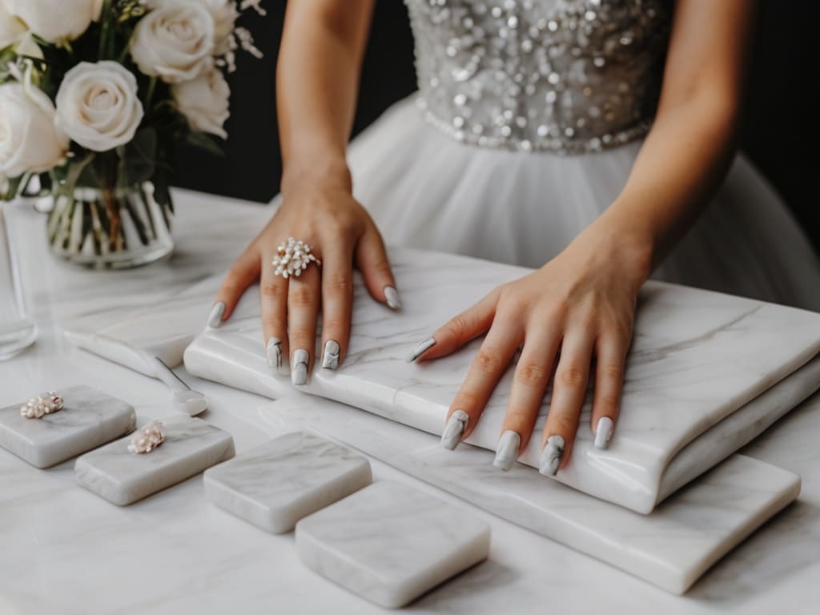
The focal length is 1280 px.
In camera coordinates, the glass object at (110, 227) has a depth of 109 centimetres.
In camera coordinates, the white rose at (99, 105) has a depth of 99 centimetres.
Looking through the camera, the spot at (99, 431) is about 82 centimetres away.
Out of the spot at (645, 100) and the spot at (336, 357), the one further from the camera is the spot at (645, 100).
Along the camera's viewing axis, the spot at (246, 483) is 75 centimetres out.
Between the white rose at (99, 105) and the glass object at (110, 227), the distance is 13 centimetres.
